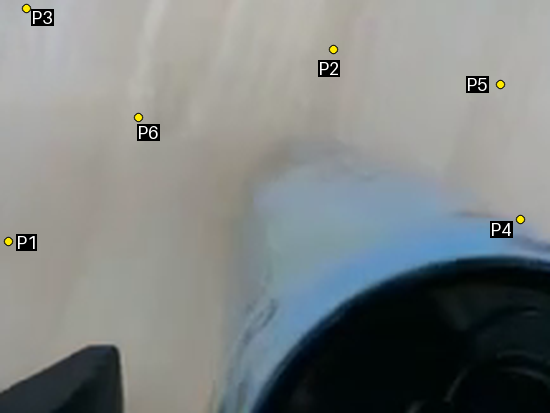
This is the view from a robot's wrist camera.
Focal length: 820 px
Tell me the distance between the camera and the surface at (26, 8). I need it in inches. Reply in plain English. The z-distance from the camera to the surface at (26, 8) is 8.8 inches.
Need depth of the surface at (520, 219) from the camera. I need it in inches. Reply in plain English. The camera's distance to the surface at (520, 219) comes out to 9.6 inches.
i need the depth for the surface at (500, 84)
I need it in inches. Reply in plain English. The camera's distance to the surface at (500, 84) comes out to 9.3 inches.
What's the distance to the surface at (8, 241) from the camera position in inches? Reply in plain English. As far as I can tell, the surface at (8, 241) is 9.2 inches from the camera.
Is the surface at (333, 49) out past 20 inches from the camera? No
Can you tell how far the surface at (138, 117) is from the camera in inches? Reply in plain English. The camera sees the surface at (138, 117) at a depth of 9.1 inches.
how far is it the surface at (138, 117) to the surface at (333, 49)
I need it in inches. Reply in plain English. Between the surface at (138, 117) and the surface at (333, 49), the distance is 2.3 inches.
